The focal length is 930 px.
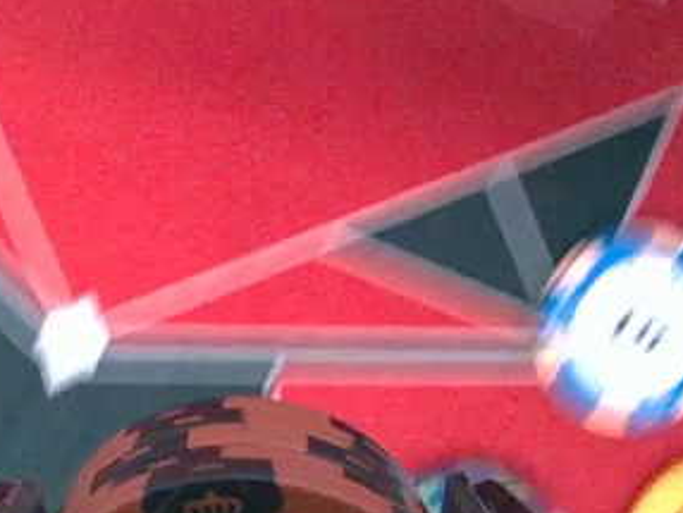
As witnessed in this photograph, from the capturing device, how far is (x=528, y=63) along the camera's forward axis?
0.21 metres

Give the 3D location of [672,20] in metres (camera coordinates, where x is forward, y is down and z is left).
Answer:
(0.209, -0.052, -0.071)

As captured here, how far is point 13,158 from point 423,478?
11.6cm

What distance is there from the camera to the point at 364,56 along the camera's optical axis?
203 millimetres

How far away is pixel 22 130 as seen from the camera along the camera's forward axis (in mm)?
197

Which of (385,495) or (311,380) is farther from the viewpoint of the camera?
(311,380)

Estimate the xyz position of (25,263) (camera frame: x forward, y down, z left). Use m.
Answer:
(0.200, 0.002, 0.070)

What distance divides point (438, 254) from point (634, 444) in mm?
61

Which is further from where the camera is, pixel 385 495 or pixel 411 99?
pixel 411 99

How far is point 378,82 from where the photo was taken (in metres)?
0.20

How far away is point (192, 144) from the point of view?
7.93 inches

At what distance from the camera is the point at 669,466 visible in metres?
0.22

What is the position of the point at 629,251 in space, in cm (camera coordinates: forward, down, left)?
(20.8, -0.1, -6.1)

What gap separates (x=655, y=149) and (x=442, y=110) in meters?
0.05

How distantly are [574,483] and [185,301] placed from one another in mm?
96

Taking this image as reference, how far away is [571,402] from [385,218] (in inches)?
2.28

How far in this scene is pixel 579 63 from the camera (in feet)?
0.68

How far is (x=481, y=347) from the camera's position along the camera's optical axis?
0.21 meters

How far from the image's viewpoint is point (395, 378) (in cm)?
21.1
